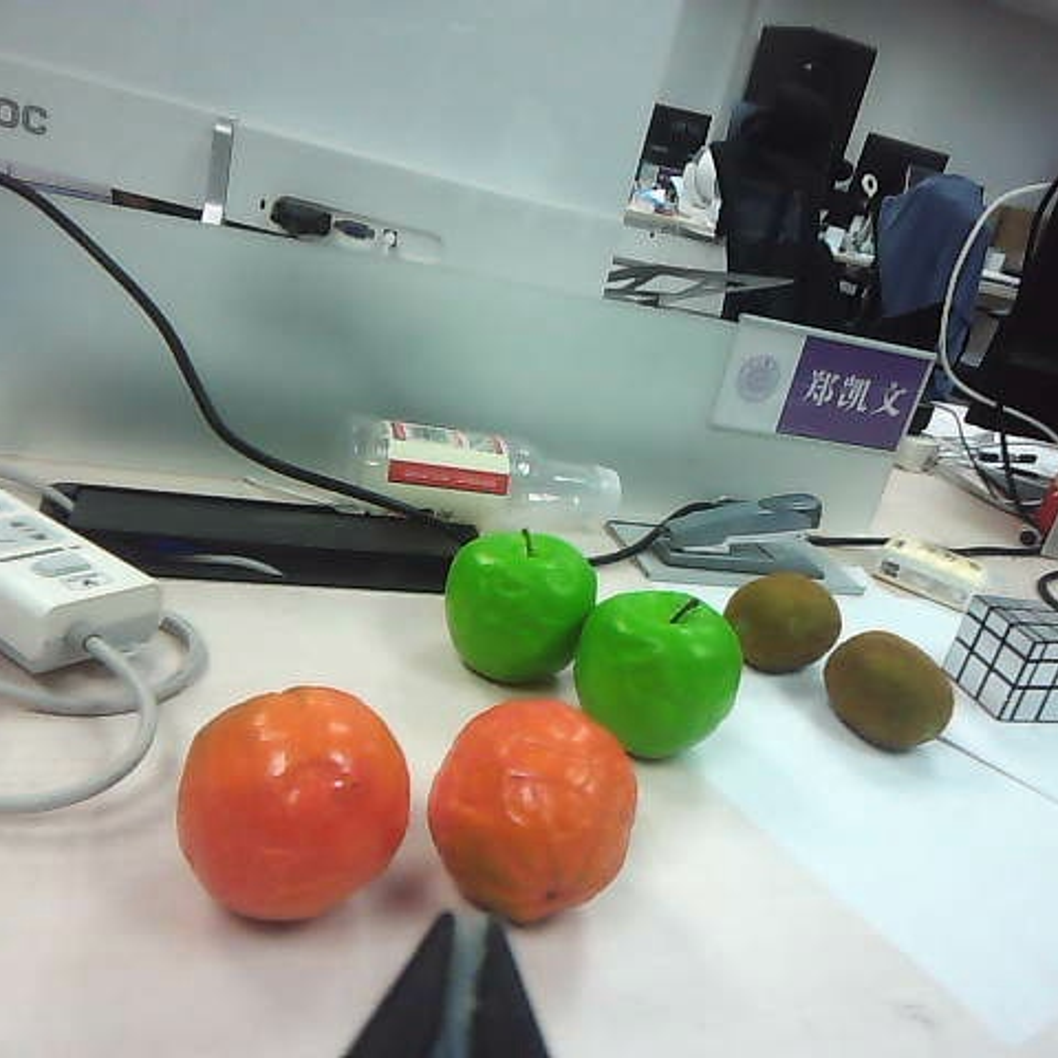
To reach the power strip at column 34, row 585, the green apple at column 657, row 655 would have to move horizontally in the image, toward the left.
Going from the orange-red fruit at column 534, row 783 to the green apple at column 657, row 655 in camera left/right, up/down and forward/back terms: 2.1 in right, 1.2 in up and 4.5 in forward.
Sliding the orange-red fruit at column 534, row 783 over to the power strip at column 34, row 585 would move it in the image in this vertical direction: up.
